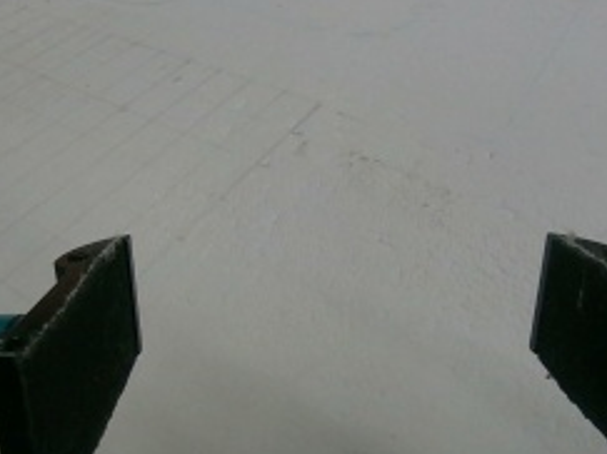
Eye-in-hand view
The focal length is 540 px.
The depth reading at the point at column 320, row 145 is 0.224 metres.
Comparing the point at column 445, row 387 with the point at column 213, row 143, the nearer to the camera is the point at column 445, row 387.
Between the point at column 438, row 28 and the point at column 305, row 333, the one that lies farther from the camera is the point at column 438, row 28.
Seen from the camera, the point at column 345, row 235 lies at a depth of 0.189 metres.
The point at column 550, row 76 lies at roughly 0.254 metres from the camera.
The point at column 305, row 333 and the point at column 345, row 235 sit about 0.042 metres from each other.
